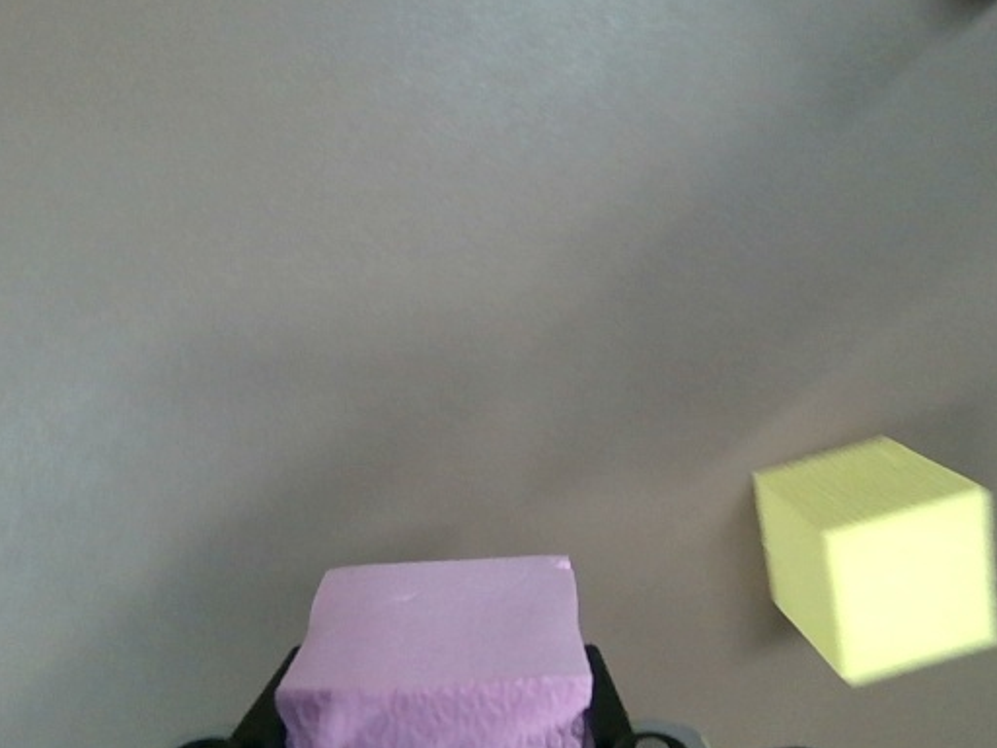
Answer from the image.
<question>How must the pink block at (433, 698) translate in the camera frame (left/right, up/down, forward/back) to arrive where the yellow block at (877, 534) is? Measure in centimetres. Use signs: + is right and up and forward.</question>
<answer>[14.4, 0.7, 12.6]</answer>
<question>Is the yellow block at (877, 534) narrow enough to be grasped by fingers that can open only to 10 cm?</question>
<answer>yes</answer>
